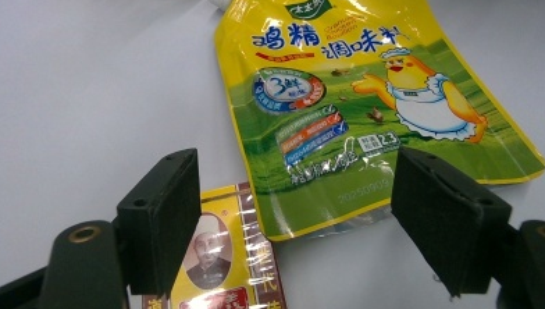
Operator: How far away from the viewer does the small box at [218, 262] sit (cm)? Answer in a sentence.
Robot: The small box at [218, 262] has a depth from the camera of 12.8 centimeters.
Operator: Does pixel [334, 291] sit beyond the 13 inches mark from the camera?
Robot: no
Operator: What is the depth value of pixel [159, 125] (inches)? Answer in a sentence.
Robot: Pixel [159, 125] is at a depth of 7.4 inches.
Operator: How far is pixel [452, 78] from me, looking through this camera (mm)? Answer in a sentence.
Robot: From the viewpoint of this photo, pixel [452, 78] is 181 millimeters away.
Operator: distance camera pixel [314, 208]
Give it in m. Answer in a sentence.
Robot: Pixel [314, 208] is at a depth of 0.134 meters.
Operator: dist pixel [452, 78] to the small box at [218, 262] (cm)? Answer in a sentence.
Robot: Going straight from pixel [452, 78] to the small box at [218, 262] covers 16.8 centimeters.
